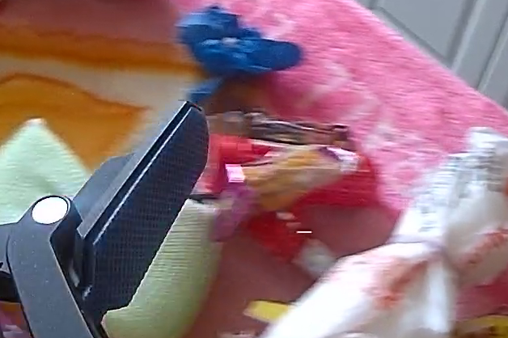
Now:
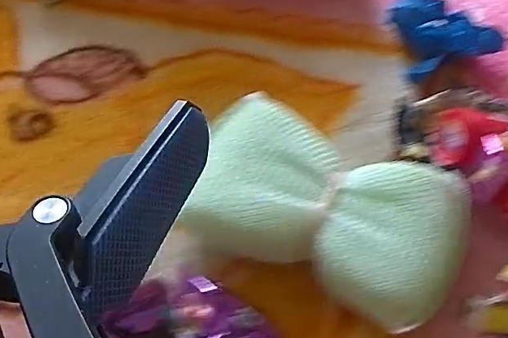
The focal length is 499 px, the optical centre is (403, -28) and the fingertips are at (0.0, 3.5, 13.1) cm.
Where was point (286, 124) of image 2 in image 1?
[52, 149]
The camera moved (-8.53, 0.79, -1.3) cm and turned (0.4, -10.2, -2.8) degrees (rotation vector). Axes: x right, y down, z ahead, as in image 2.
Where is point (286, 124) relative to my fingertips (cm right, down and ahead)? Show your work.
Match in image 1: (52, 149)
Lens distortion: too large to triangulate
Depth by eye ≈ 22.8 cm
Right of the camera ≈ -5.6 cm
Down from the camera ≈ 7.3 cm
From the fingertips = (right, down, depth) − fingertips = (-5.6, 7.3, 22.8) − (0.0, 3.5, 13.1) = (-5.6, 3.8, 9.7) cm
Is that point where the fingertips would close? no
